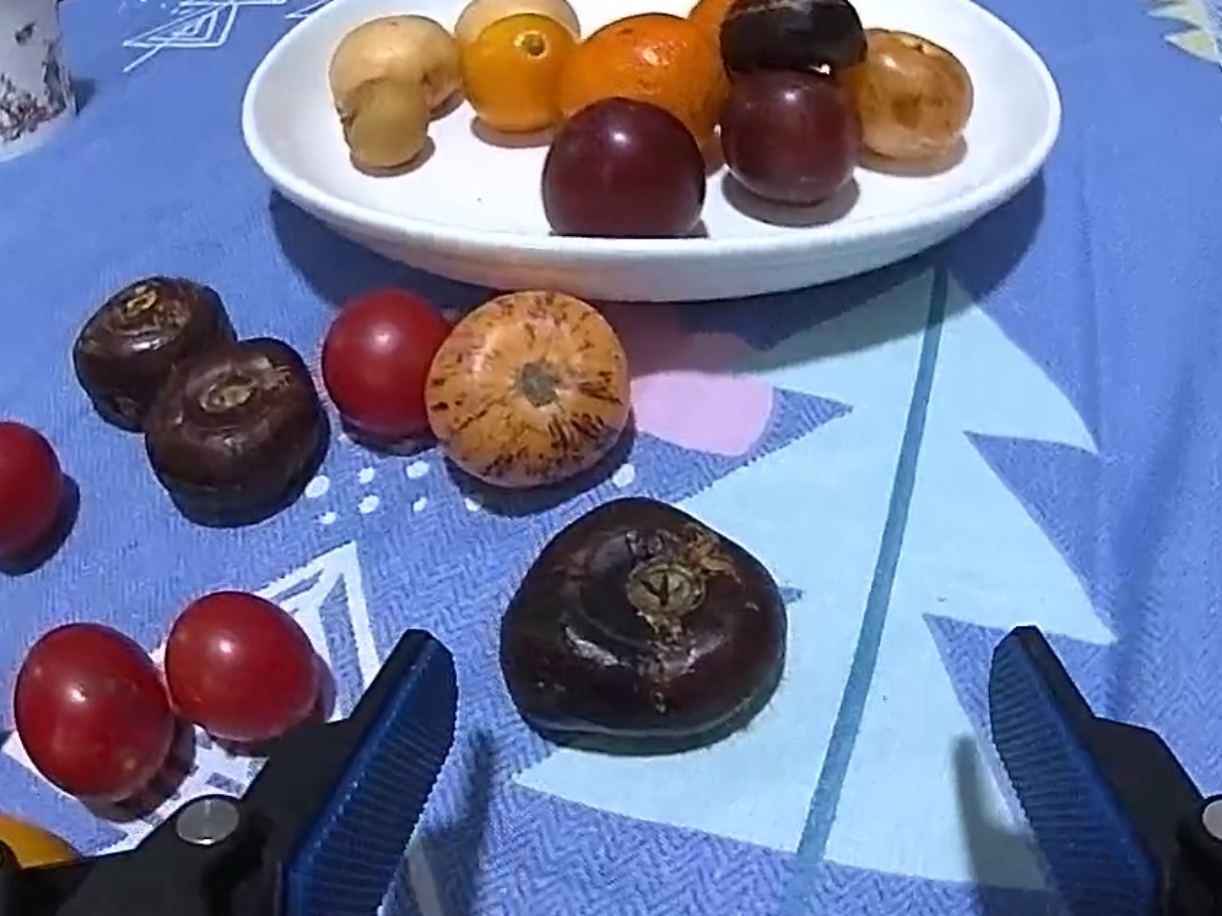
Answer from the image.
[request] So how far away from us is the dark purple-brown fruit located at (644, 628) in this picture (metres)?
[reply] 0.137 m
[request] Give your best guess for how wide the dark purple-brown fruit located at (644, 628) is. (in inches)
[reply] 1.7 in
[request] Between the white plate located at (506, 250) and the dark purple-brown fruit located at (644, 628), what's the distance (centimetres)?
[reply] 8.3 cm
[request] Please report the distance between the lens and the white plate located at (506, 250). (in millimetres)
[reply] 175 mm
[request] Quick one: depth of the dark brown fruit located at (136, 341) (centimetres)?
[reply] 17.8 cm
